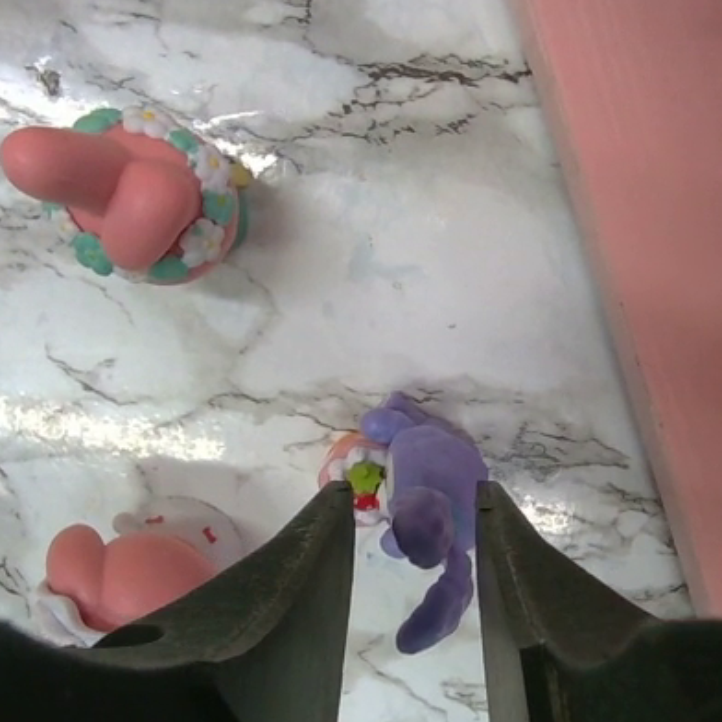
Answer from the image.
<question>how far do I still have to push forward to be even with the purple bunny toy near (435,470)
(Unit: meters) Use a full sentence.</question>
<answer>Along the gripper's pointing direction, the purple bunny toy near (435,470) lies ahead of the fingertips by 0.022 meters.</answer>
